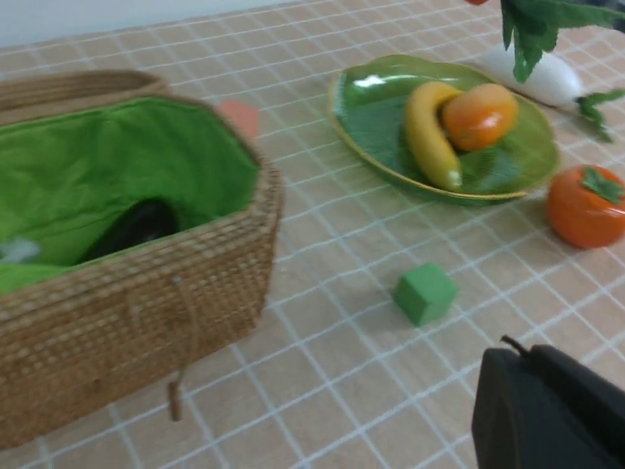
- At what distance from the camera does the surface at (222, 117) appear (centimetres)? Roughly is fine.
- About 43 cm
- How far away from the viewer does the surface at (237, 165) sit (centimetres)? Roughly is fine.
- About 42 cm
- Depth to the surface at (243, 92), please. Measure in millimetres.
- About 718 mm
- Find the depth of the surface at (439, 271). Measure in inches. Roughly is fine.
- About 20 in
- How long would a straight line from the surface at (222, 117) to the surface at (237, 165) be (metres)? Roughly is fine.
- About 0.04 m
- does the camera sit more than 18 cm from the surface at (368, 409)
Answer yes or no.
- Yes
